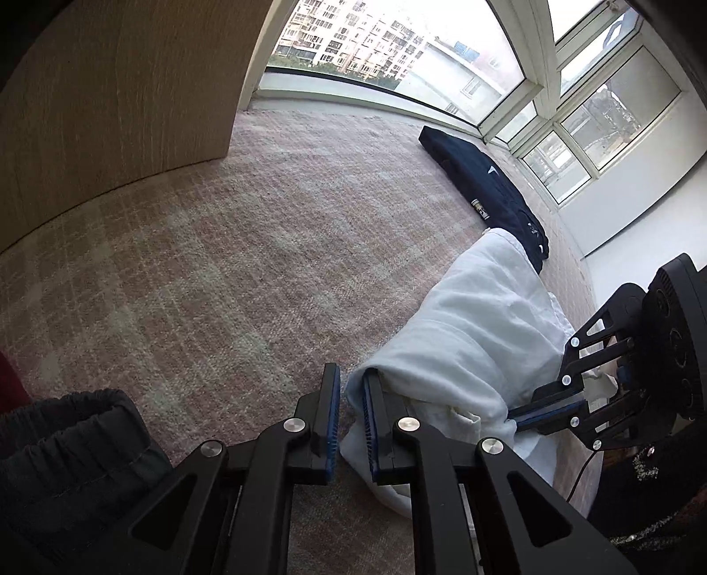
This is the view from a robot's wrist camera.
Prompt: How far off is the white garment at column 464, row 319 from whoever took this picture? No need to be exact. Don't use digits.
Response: Thirteen centimetres.

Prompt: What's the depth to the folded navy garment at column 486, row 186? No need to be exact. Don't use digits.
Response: Thirty-three centimetres.

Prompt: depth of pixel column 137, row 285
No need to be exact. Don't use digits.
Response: Ten centimetres.

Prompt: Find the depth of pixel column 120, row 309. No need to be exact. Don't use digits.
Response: Nine centimetres.

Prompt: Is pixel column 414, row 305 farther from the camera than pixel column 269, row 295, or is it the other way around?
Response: Pixel column 414, row 305.

